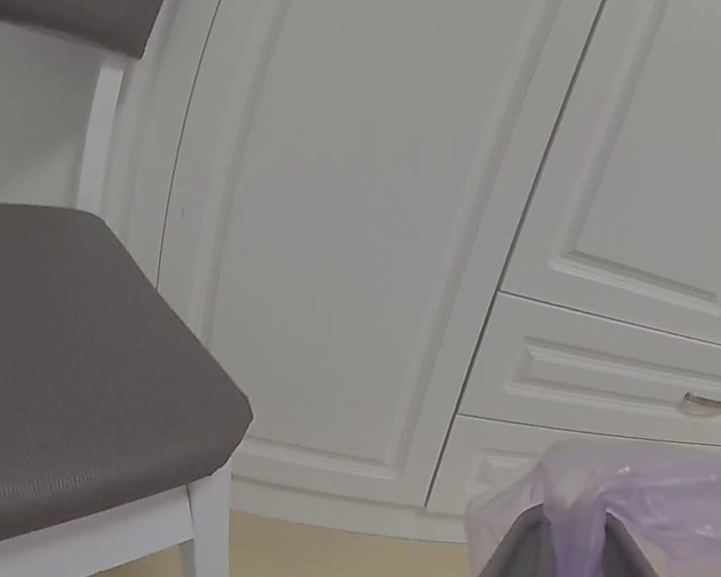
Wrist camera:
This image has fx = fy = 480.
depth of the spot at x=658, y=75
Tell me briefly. Depth: 45.8 cm.
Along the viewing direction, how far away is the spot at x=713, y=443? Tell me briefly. Depth: 62.9 cm.
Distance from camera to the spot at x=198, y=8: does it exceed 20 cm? Yes
